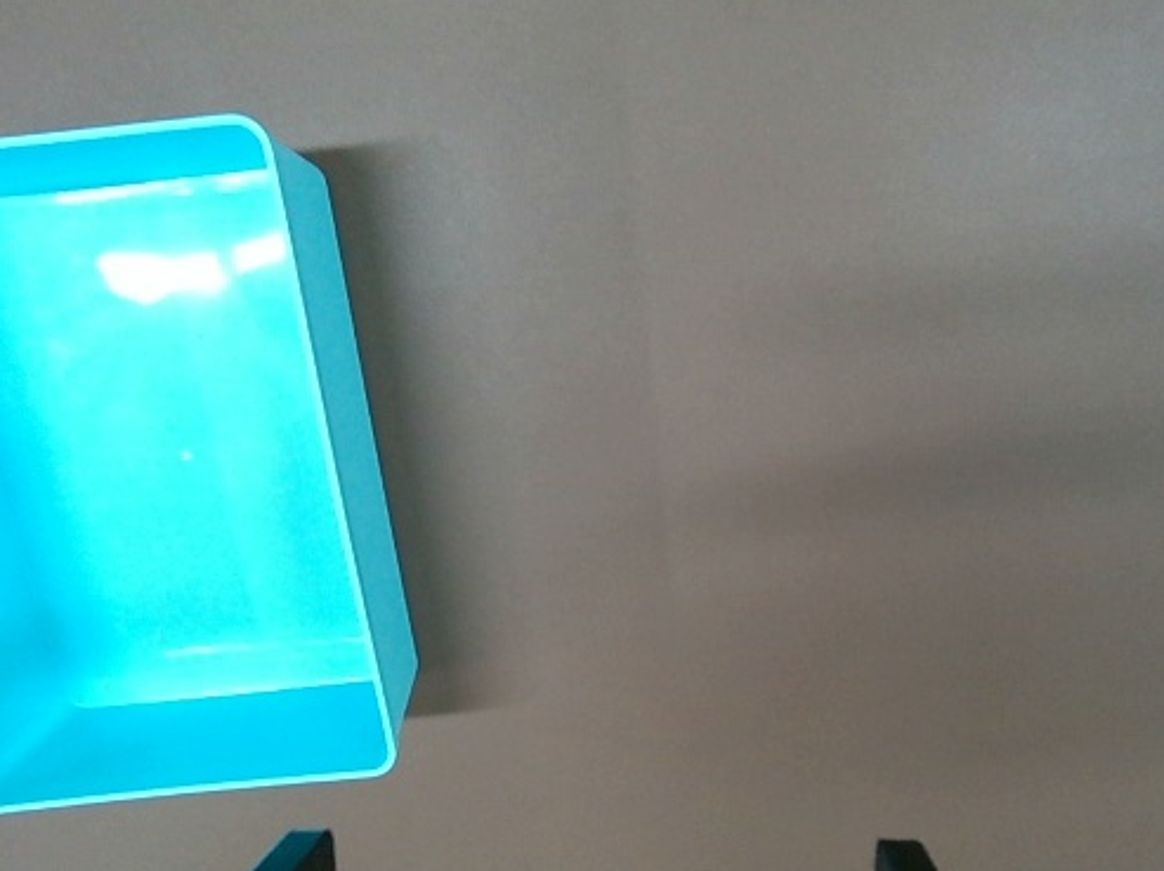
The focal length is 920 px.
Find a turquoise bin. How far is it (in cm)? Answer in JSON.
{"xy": [154, 596], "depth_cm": 55.1}
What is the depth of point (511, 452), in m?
0.532
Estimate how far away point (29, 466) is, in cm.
52.5
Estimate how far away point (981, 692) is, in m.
0.588
